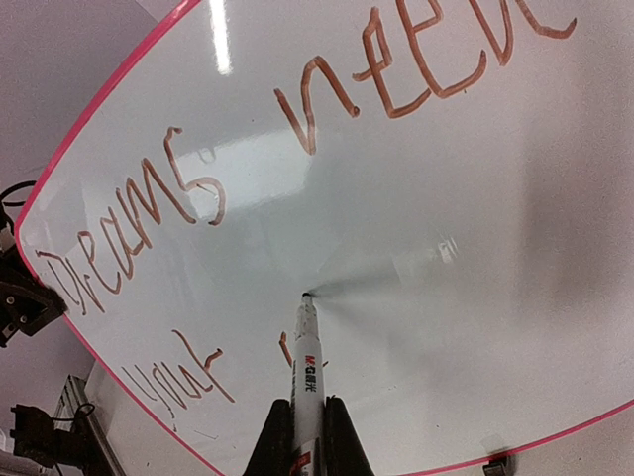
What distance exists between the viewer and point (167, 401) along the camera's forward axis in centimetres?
22.1

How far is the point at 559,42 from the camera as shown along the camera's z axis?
82 mm

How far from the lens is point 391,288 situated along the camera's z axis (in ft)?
0.451

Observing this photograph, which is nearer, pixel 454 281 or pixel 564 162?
pixel 564 162

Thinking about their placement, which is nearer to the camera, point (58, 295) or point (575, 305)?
point (575, 305)

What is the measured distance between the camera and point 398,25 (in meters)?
0.095

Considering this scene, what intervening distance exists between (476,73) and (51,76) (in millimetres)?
711

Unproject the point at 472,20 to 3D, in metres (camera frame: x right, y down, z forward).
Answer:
(0.053, -0.072, 0.088)

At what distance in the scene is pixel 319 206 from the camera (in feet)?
0.424

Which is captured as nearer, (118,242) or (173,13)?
(173,13)

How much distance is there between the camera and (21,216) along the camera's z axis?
0.586 feet

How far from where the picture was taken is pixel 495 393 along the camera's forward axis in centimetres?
15.1

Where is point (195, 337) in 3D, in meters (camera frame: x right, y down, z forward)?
(-0.064, 0.055, 0.179)

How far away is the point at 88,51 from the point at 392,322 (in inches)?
28.72

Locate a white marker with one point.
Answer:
(307, 357)

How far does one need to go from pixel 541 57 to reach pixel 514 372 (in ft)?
0.469

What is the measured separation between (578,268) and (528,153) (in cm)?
5.7

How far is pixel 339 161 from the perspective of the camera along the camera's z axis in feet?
0.394
